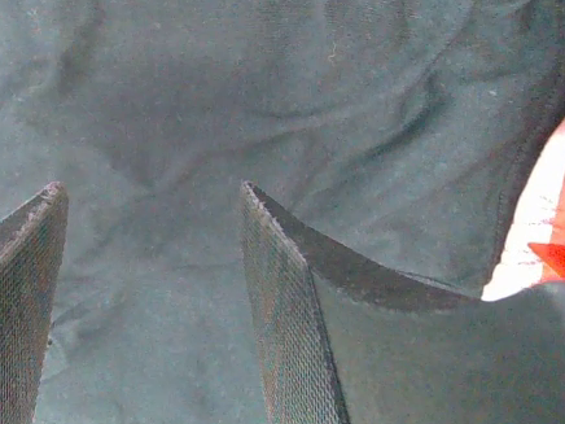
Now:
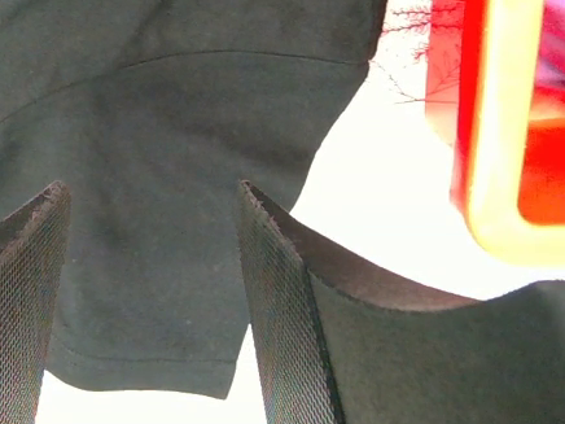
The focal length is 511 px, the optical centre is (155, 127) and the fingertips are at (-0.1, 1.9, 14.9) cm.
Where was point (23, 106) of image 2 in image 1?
[140, 276]
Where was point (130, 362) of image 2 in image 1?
out of view
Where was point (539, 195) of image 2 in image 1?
out of view
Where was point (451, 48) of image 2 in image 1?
out of view
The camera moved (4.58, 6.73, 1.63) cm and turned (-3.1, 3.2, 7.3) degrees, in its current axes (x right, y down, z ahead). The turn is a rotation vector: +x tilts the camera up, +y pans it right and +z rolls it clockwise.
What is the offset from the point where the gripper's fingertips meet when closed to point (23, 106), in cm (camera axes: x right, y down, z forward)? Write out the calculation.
Same point in image 1: (140, 276)
Lens distortion: small
Without the rotation = (140, 276) rotated by (3.1, -3.2, -7.3) degrees = (129, 249)
Shift in y = 249 - 106 = 143 px
Pixels from centre = 249 - 127 = 122 px
Depth = (focal length * move down - pixels from centre * move ahead) / shift = (511 * 6.73 - 122 * 1.63) / 143 = (3439.03 - 198.86) / 143 = 3240.17 / 143 = 22.7 cm
Right of the camera = (x - centre x) * depth / focal length = (23 - 155) * 22.7 / 511 = -5.9 cm
Down from the camera = (y - centre y) * depth / focal length = (106 - 127) * 22.7 / 511 = -0.9 cm
Offset = (right, down, depth) - fingertips = (-5.9, -0.9, 22.7) - (-0.1, 1.9, 14.9) = (-5.8, -2.8, 7.8) cm
If I closed now, would that point be between the fingertips? no
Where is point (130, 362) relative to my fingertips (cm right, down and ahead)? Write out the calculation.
Same point in image 1: out of view, so can't triangulate
Depth ≈ 26.4 cm
Right of the camera = (x - centre x) * depth / focal length = (130 - 155) * 26.4 / 511 = -1.3 cm
Down from the camera = (y - centre y) * depth / focal length = (362 - 127) * 26.4 / 511 = 12.1 cm
Offset = (right, down, depth) - fingertips = (-1.3, 12.1, 26.4) - (-0.1, 1.9, 14.9) = (-1.2, 10.2, 11.5) cm
If I closed now, would that point be between the fingertips? no
